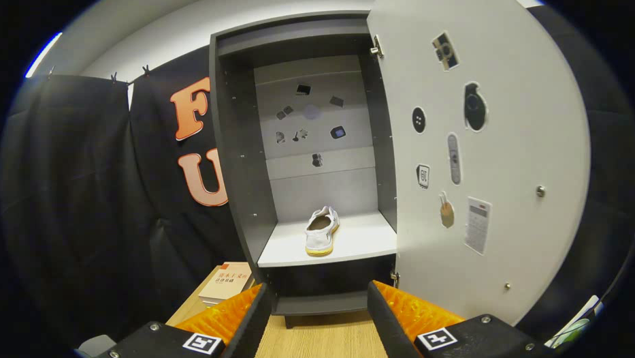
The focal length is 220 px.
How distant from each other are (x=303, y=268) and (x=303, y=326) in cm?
24.3

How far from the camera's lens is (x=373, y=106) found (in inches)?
23.37

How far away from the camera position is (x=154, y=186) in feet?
3.304

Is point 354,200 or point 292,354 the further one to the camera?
point 354,200

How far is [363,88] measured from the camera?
68.2cm

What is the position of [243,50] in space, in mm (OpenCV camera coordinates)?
(-177, -360, 436)

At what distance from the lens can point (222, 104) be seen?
422 millimetres

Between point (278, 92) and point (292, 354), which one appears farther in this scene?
point (278, 92)

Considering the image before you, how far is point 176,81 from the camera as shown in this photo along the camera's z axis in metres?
0.912

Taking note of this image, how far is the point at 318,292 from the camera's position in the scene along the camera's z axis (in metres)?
0.583

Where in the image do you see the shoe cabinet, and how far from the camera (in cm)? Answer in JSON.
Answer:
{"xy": [238, 165], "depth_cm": 49.2}

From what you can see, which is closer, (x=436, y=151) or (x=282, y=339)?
(x=436, y=151)

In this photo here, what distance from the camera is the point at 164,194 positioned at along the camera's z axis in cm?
101.6

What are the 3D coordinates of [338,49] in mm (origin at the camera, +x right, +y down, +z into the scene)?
(62, -452, 567)

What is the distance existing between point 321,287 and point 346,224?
0.788 ft

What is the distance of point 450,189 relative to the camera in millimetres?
244

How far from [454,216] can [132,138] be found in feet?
4.805

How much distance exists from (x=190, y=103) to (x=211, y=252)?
3.027ft
